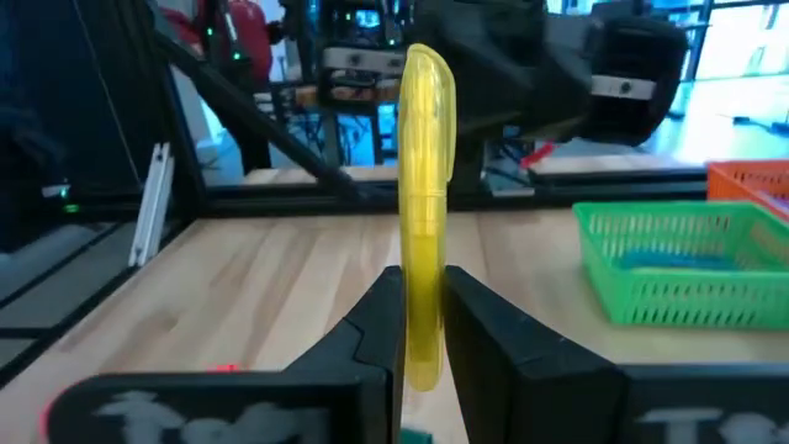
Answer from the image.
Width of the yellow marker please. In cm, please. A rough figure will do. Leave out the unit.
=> 1
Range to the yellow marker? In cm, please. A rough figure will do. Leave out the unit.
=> 9
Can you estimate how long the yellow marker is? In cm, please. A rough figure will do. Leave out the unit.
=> 9
